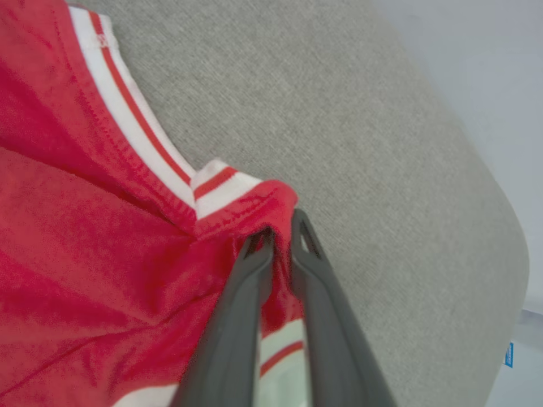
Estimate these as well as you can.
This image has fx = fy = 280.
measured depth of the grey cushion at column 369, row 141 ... 19.0 centimeters
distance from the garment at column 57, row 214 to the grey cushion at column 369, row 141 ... 17.8 centimeters
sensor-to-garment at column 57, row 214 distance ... 10.3 centimeters
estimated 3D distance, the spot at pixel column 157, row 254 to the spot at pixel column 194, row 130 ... 6.1 centimeters
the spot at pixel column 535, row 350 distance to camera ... 63.3 centimeters
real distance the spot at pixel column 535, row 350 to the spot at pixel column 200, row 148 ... 93.2 centimeters
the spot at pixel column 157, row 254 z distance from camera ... 12.0 centimeters
